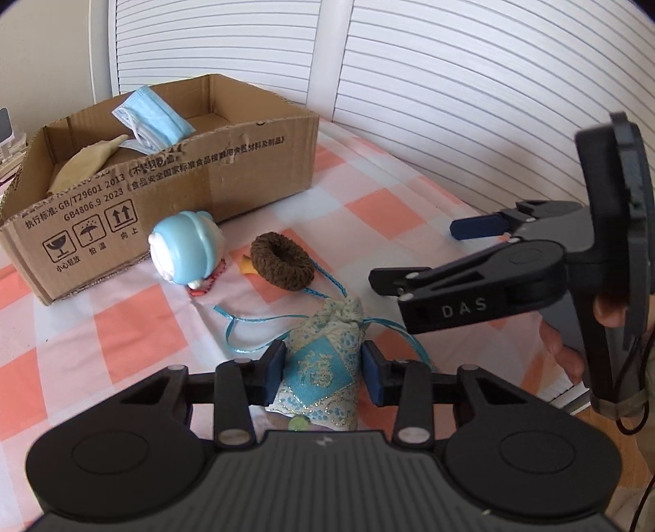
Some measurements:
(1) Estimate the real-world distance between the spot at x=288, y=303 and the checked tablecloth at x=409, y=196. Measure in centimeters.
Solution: Roughly 17.5 cm.
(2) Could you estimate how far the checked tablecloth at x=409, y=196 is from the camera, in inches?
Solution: 11.4 in, roughly.
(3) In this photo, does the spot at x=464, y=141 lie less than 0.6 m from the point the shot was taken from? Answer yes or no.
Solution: yes
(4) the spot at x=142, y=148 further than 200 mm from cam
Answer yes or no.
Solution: yes
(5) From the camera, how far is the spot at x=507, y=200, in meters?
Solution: 0.396 m, roughly.
